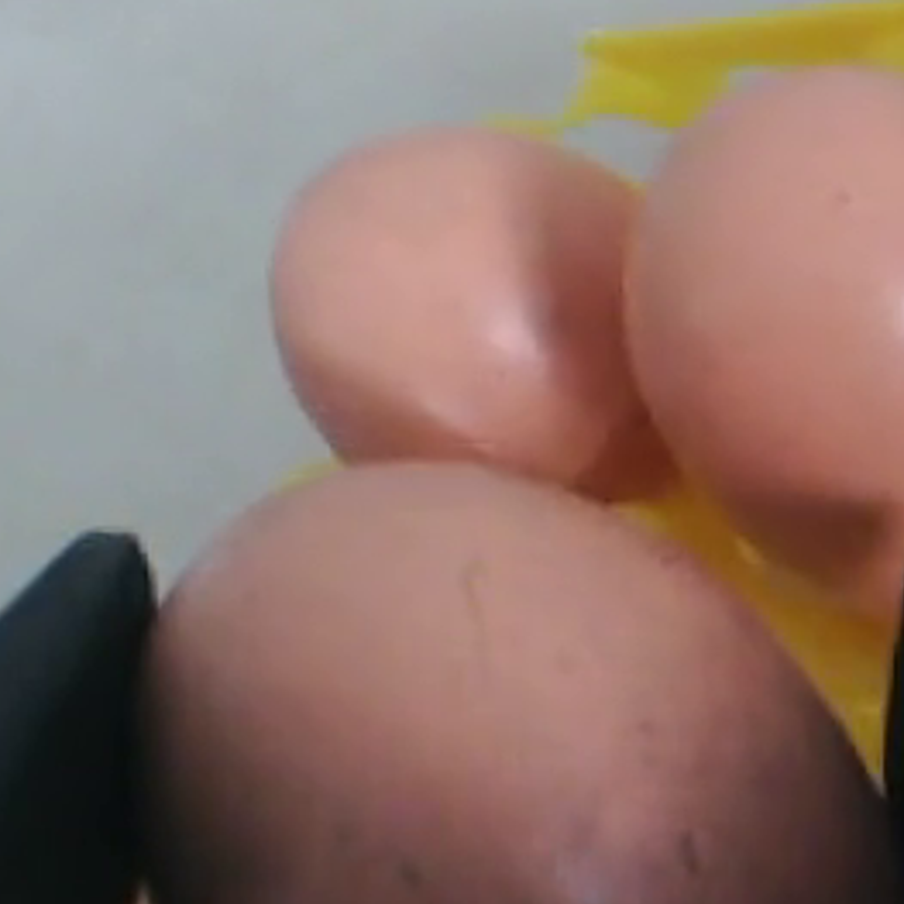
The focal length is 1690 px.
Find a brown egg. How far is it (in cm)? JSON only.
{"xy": [517, 826], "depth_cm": 8.8}
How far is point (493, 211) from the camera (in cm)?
16.9
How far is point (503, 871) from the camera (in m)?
0.087
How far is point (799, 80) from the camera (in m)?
0.147
